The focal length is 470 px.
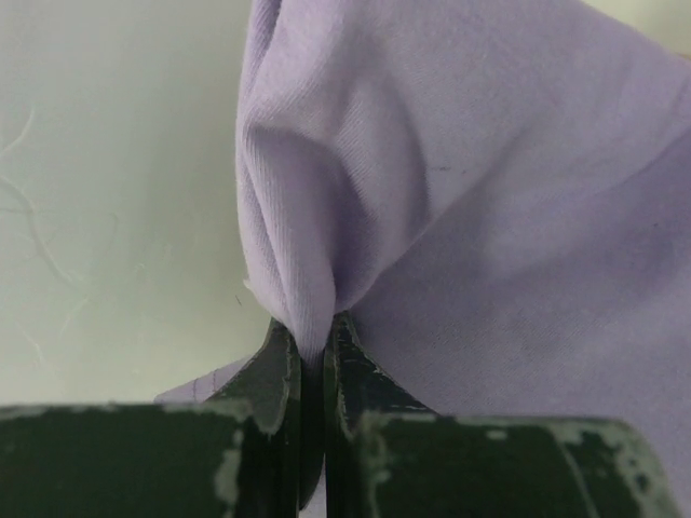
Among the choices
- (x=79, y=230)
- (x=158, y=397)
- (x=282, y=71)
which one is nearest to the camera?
(x=282, y=71)

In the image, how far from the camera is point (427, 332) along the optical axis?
165mm

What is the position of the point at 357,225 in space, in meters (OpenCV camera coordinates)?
(0.003, -0.010, 0.135)

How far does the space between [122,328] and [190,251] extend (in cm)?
6.0

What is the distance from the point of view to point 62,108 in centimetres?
19.9

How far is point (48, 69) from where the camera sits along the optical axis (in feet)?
0.623

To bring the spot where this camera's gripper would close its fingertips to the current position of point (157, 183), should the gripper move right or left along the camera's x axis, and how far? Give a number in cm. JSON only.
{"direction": "left", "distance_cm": 9.2}

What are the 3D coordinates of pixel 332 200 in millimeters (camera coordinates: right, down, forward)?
(-4, -16, 128)

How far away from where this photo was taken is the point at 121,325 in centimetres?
26.8

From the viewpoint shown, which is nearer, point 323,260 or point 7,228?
point 323,260

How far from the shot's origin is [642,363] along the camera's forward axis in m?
0.166

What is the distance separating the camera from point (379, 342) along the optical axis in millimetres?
163

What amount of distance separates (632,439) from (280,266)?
8.9 cm

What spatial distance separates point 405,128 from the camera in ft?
0.424

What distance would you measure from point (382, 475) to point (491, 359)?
0.144 meters

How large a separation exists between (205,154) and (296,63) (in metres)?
0.166

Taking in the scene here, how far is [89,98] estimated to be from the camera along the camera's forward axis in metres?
0.206

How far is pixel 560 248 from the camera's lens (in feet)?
0.556

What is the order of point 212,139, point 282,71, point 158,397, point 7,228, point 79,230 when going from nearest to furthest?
point 282,71 → point 7,228 → point 79,230 → point 212,139 → point 158,397

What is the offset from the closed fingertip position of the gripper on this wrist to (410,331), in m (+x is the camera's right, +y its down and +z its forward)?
(0.032, 0.006, 0.015)

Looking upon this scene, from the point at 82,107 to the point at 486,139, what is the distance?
0.177 metres

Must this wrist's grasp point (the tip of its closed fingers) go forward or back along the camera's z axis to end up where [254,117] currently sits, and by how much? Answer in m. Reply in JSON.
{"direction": "back", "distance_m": 0.039}

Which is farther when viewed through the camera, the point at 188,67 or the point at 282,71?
the point at 188,67

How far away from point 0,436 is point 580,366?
0.174 metres

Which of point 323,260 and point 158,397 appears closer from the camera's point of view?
point 323,260

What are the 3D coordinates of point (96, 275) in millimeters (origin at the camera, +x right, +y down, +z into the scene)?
(-134, 9, 244)

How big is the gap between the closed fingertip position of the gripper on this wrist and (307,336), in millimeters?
39
